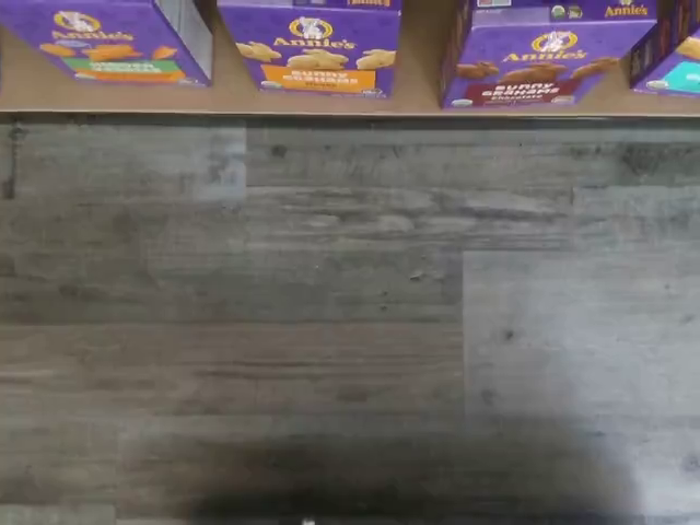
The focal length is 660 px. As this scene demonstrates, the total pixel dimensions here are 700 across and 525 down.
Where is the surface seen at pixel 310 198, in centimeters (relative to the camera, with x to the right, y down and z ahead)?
(-5.7, -8.7, 75.2)

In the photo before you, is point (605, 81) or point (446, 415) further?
point (446, 415)

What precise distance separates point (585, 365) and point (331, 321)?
0.29 m

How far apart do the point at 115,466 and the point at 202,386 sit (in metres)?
0.13

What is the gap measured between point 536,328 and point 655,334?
13.3 centimetres

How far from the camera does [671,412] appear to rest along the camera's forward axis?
29.12 inches

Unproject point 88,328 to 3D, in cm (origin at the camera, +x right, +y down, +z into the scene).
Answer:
(-30.5, 6.1, 74.5)

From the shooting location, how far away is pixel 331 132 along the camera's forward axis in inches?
29.81

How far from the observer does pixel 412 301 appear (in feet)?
2.45

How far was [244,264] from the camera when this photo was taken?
74.8 cm

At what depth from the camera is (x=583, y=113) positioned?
0.69 meters

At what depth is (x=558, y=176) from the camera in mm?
754

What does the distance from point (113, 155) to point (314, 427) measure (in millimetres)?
383

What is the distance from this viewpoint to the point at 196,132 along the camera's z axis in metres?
0.76

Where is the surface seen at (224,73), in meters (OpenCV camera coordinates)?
(-0.140, -0.209, 0.690)

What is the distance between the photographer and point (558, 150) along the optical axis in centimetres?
75.6

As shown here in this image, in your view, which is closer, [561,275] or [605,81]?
[605,81]

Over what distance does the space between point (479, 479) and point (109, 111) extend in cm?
56.1

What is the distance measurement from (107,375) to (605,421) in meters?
0.56

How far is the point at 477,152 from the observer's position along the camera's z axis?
756mm

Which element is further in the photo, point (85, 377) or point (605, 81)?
point (85, 377)
